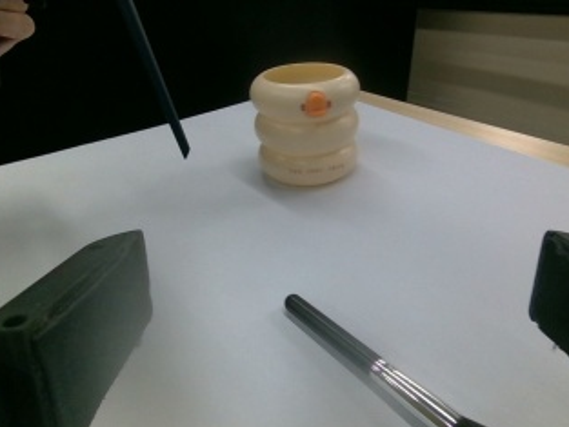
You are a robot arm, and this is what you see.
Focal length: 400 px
the holder near (306, 124) is the destination; in depth from the camera, the handle goes farther
To bring the handle to the horizontal middle of the image, push it to the left.
Toward the handle, the holder near (306, 124) must move in the image in this vertical direction: down.
